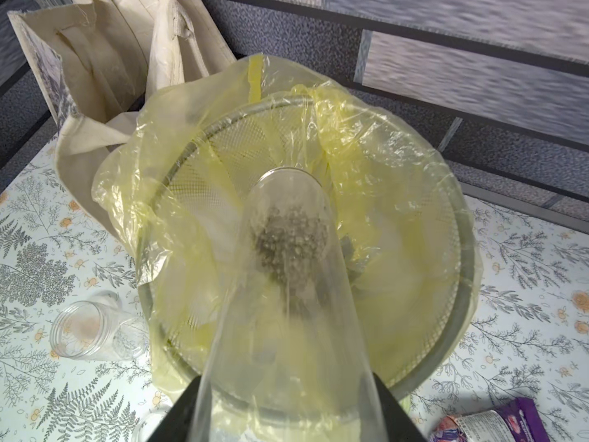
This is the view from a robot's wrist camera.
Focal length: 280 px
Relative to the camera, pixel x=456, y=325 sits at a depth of 7 in.
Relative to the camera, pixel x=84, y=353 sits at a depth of 15 in.
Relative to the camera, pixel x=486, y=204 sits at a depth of 20 in.
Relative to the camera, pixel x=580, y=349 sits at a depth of 16 in.
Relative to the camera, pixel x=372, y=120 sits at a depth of 9 in.
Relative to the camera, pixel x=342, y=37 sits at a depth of 17 in.
